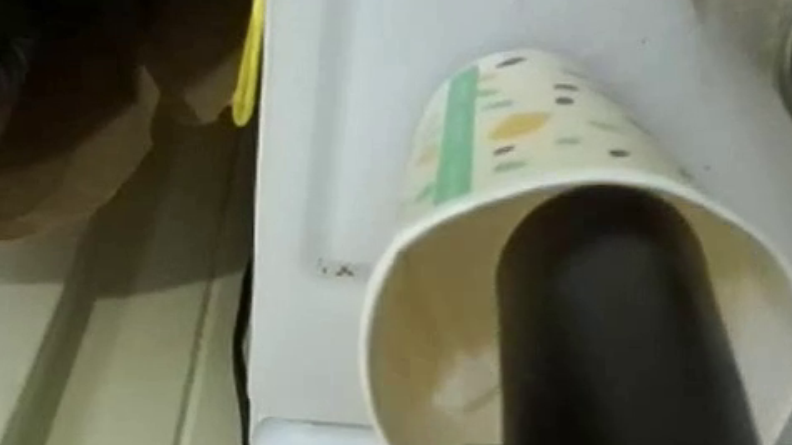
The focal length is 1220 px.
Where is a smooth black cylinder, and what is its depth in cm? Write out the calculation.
Pixel: (621, 384)
Edge pixels: (501, 360), (727, 337)
Apparent span = sqrt((727 - 501)^2 + (360 - 337)^2) = 227 px
Physical span: about 3.4 cm
Depth = focal length * physical span / apparent span = 1220 * 3.4 / 227 = 18.3 cm
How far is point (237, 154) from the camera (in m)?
0.820
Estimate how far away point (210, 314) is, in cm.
63.8
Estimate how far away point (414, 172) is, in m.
0.271
